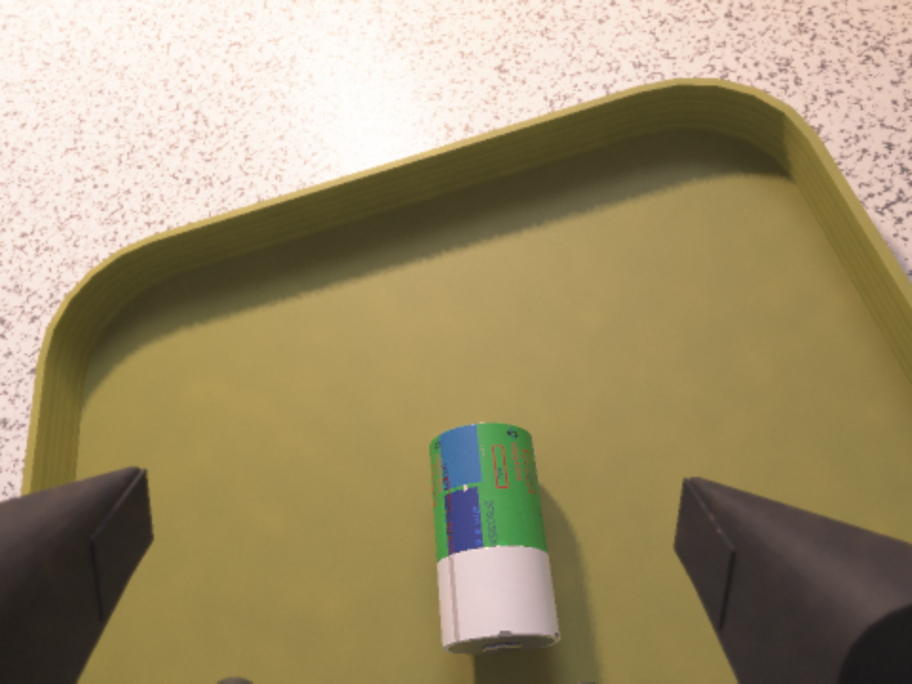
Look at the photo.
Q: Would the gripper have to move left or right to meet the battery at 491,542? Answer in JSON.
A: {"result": "right"}
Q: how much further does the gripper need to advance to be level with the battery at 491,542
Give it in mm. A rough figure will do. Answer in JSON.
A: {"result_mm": 70}
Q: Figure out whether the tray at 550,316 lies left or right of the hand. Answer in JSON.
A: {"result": "right"}
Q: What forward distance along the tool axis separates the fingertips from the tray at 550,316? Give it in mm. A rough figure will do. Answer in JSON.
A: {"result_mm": 154}
